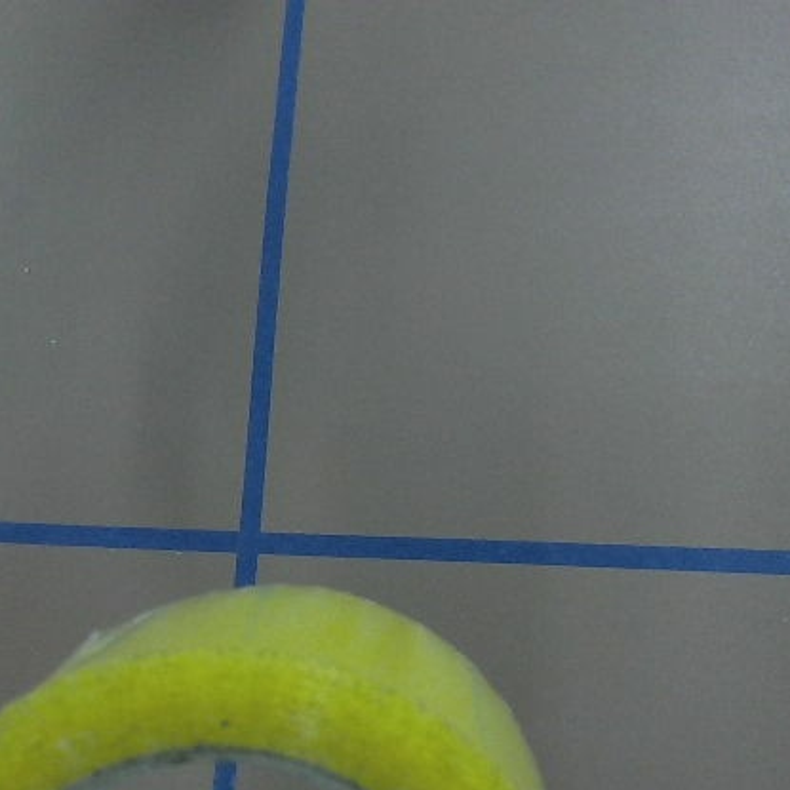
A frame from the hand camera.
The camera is 0.380 meters above the work surface.
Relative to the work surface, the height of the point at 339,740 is 0.278 meters.
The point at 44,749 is 0.281 meters above the work surface.
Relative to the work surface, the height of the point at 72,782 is 0.278 meters.
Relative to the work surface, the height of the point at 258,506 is 0.000 meters.
